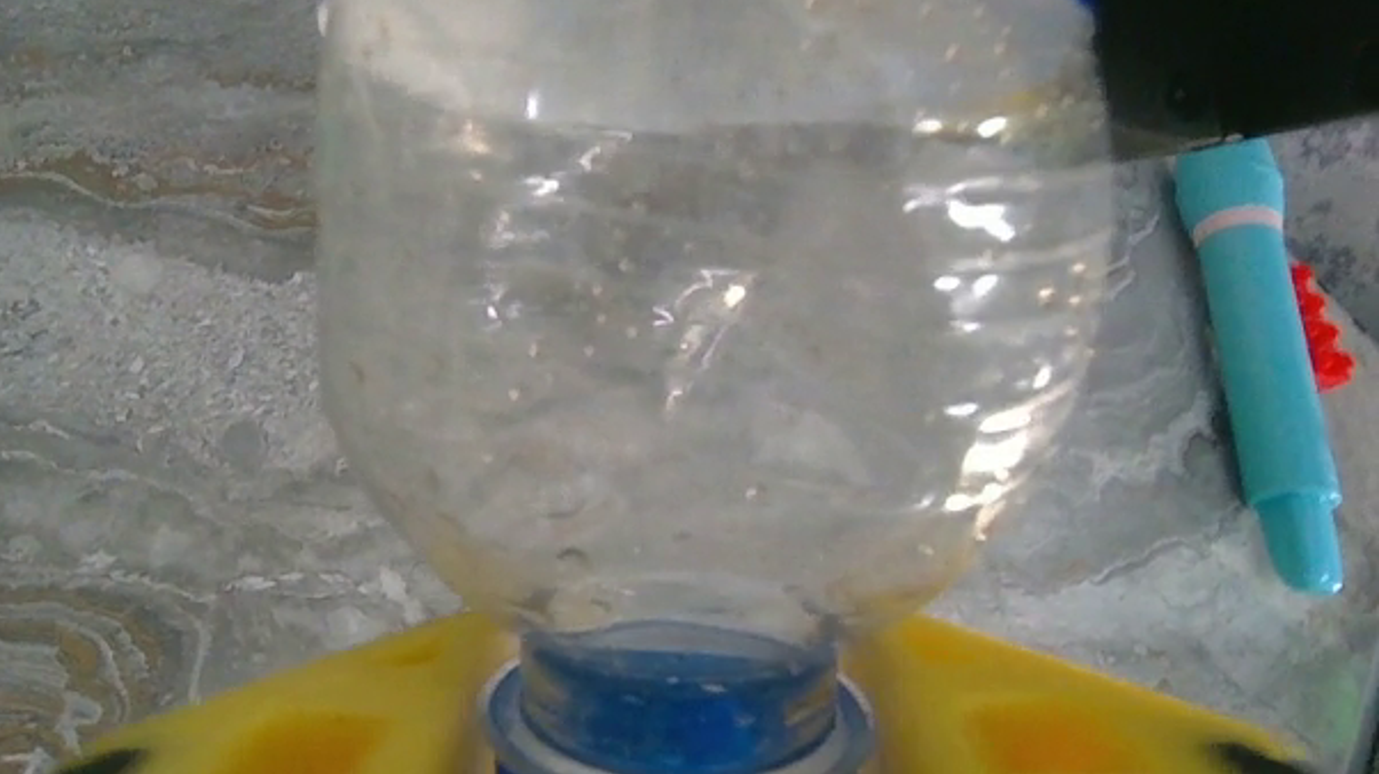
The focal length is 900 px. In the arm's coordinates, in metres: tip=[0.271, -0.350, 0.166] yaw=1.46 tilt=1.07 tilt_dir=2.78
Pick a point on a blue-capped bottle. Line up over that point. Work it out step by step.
Blue-capped bottle: pixel (715, 182)
Going straight down, the gripper lands at: (669, 659)
Offset right in the picture ≈ -0.020 m (measured parallel to the ground, though from here the point appears right of the landing spot)
Offset up in the picture ≈ 0.017 m
Picture right, in the arm's axes = (cos(yaw), sin(yaw)) = (cos(1.46), sin(1.46)) = (0.111, 0.994)
Picture up, in the arm's axes = (-sin(yaw), cos(yaw)) = (-0.994, 0.111)
Move = offset right * picture right + offset up * picture up = -0.020 * (0.111, 0.994) + 0.017 * (-0.994, 0.111) = (-0.019, -0.018) m
Target = tip + move = (0.271, -0.350) + (-0.019, -0.018) = (0.252, -0.368) m
Length of the move = sqrt((-0.019)^2 + (-0.018)^2) = 0.026 m
Lined up to begin with (within 0.02 m)? 0.026 >= 0.02, so no
